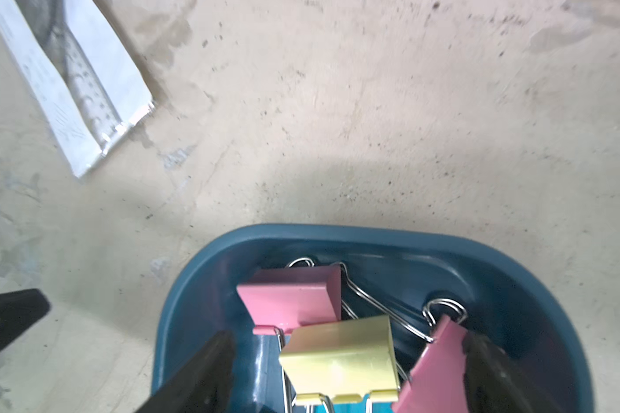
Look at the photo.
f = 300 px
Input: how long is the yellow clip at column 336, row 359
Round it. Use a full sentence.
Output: The longest side of the yellow clip at column 336, row 359 is approximately 5 centimeters.
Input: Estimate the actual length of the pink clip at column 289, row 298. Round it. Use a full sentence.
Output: The true length of the pink clip at column 289, row 298, not its pixel size, is 5 centimeters.
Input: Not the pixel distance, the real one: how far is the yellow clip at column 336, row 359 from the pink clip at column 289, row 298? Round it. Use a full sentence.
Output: The 3D distance between the yellow clip at column 336, row 359 and the pink clip at column 289, row 298 comes to 4 centimeters.
